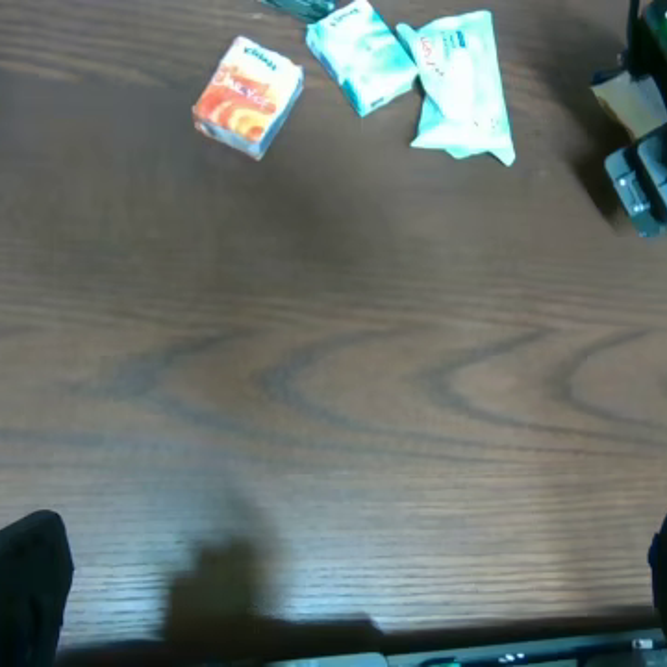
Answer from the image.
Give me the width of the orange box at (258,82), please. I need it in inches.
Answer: 2.1 in
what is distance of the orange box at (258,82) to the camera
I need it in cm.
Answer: 42.1 cm
